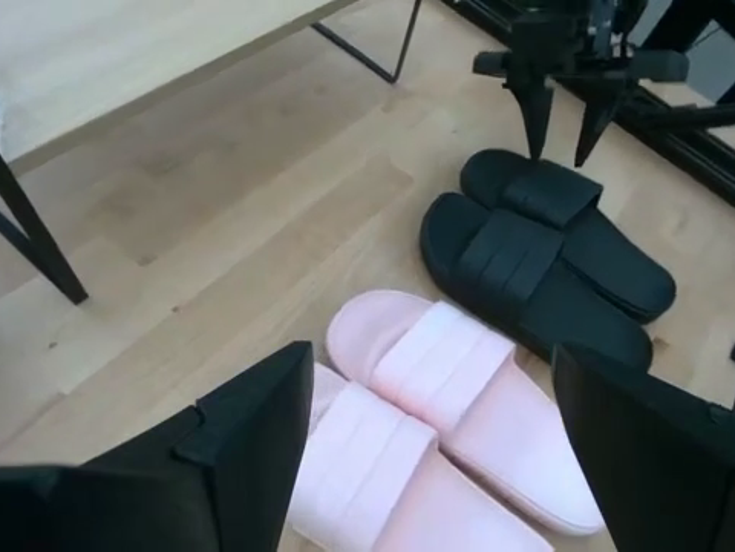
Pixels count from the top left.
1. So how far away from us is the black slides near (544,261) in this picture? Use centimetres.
The camera is 40.8 centimetres from the black slides near (544,261).
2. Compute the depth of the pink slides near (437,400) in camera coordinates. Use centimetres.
Maybe 34.2 centimetres.
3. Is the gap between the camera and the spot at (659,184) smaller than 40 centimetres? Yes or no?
No
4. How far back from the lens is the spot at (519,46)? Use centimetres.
Approximately 39.6 centimetres.
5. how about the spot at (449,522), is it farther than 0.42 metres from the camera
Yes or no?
No
